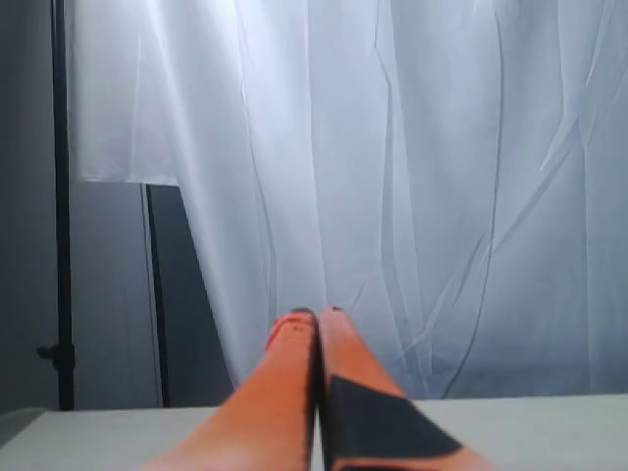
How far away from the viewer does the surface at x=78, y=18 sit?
about 74.3 cm

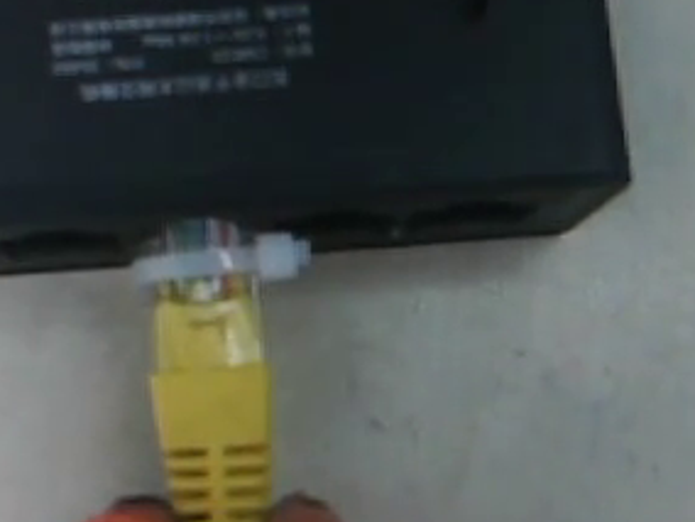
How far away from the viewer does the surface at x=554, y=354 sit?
about 13.6 cm

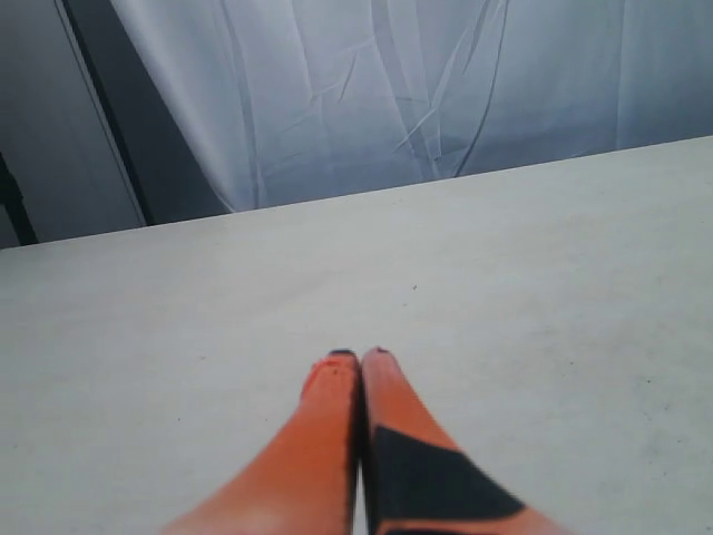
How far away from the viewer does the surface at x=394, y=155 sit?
about 77.1 cm

